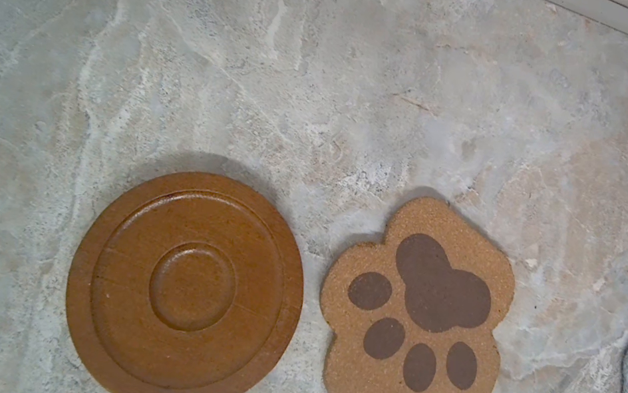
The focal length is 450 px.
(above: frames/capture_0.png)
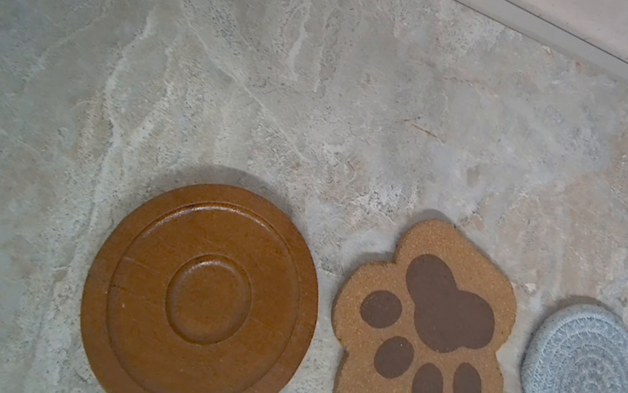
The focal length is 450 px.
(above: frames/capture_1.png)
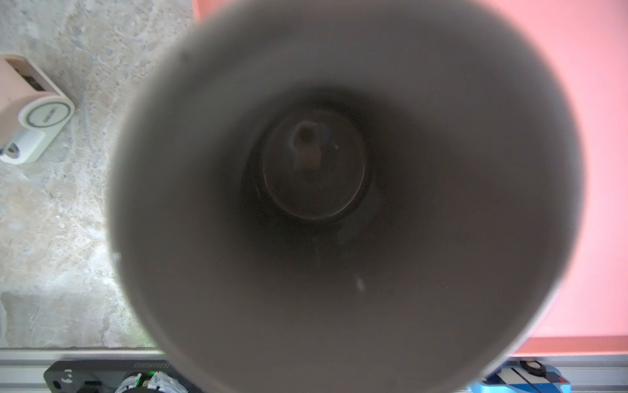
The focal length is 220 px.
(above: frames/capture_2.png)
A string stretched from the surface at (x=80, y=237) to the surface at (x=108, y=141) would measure 7.9 cm.
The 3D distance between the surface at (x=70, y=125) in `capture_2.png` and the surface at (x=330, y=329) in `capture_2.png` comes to 19.3 cm.
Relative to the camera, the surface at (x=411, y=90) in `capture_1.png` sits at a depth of 28.4 cm.
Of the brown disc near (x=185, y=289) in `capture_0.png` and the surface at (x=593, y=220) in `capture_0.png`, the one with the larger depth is the surface at (x=593, y=220) in `capture_0.png`.
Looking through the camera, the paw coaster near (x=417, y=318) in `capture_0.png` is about 25.7 cm away.
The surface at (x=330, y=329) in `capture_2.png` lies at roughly 6.5 cm from the camera.
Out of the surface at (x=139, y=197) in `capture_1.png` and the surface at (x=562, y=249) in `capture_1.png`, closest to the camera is the surface at (x=139, y=197) in `capture_1.png`.
